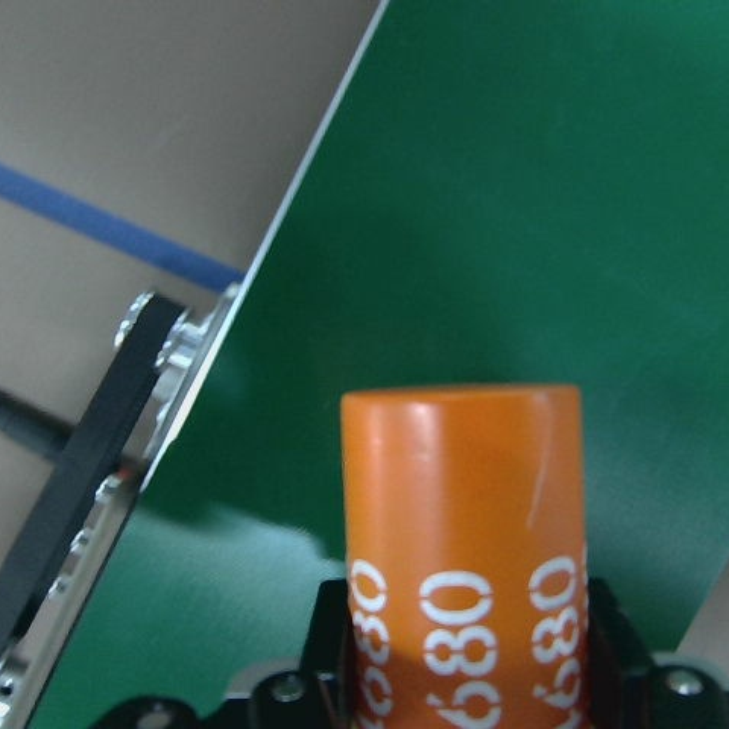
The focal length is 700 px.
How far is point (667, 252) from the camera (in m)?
0.180
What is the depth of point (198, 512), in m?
0.177
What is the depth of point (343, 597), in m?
0.146
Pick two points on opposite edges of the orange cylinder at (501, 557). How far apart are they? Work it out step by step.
True size ≈ 4.4 cm
Opposite edges: (347, 563), (585, 555)
Size in the image = √((585 − 347)² + (563 − 555)²) = 238 px
